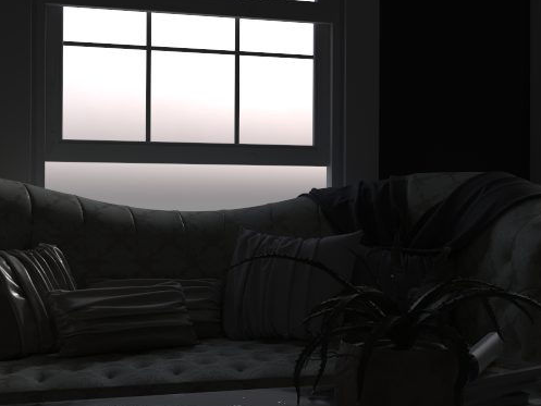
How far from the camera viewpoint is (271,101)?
4.86 meters

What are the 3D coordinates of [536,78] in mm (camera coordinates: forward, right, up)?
(5145, 1446, 679)

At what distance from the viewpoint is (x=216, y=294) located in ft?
13.0

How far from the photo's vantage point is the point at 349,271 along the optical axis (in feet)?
12.7

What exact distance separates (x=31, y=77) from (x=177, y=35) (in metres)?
0.72

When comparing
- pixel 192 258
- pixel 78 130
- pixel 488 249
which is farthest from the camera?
pixel 78 130

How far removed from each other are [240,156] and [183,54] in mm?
560

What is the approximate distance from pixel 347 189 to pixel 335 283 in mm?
663

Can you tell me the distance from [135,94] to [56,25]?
47 centimetres

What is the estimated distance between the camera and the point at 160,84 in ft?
15.5

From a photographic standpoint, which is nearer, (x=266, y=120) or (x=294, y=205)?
(x=294, y=205)

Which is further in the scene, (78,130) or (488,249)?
(78,130)

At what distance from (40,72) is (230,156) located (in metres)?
0.95

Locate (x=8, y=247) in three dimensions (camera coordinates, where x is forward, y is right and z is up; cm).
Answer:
(387, -100, -17)

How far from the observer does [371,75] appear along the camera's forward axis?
15.9ft

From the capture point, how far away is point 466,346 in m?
1.51

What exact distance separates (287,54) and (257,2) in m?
0.30

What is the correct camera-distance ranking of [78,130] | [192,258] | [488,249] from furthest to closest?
[78,130], [192,258], [488,249]

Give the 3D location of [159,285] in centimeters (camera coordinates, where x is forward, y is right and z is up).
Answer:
(374, -42, -31)

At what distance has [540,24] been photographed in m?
5.10

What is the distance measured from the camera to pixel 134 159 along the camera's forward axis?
468 cm

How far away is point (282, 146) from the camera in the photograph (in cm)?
485
